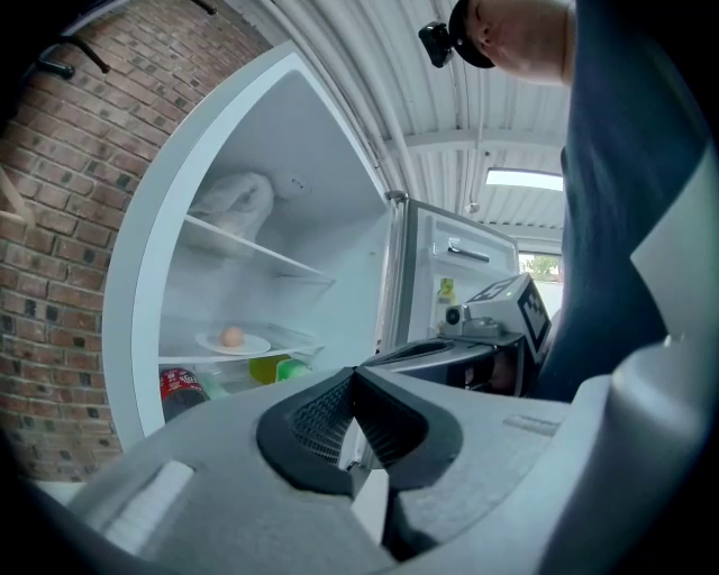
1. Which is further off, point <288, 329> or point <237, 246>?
point <288, 329>
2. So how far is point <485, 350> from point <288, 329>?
approx. 56.1 centimetres
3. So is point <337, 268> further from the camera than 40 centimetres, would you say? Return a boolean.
true
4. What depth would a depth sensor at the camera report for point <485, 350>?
approx. 10.5 centimetres
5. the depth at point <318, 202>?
approx. 45.6 centimetres
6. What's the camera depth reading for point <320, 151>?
approx. 28.3 centimetres
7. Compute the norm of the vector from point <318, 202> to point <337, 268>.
approx. 20.5 centimetres
